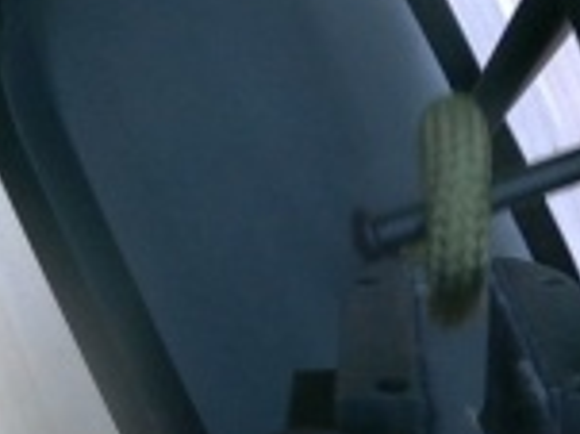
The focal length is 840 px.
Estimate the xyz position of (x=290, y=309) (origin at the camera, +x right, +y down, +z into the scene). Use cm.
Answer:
(0.1, 3.2, 29.3)

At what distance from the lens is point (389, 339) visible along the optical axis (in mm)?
87

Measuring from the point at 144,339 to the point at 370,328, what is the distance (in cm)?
21.9

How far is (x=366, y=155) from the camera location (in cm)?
29.5

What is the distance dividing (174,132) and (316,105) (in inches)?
2.00

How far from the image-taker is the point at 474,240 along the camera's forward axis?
0.097m

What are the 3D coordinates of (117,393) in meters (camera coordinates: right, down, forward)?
(-0.060, 0.062, 0.298)

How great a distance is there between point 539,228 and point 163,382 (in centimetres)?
14.2

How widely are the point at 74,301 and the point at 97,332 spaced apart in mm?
14

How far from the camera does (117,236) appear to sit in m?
0.302

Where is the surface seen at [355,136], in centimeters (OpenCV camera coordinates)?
(2.4, -2.8, 29.6)

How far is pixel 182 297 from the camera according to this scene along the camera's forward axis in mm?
298

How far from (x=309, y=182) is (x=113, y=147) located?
0.070 m

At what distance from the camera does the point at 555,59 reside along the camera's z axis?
295 millimetres

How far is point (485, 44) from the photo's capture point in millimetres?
297

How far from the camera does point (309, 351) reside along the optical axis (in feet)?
0.955

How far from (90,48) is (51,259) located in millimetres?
76

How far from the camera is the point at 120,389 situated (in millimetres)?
298
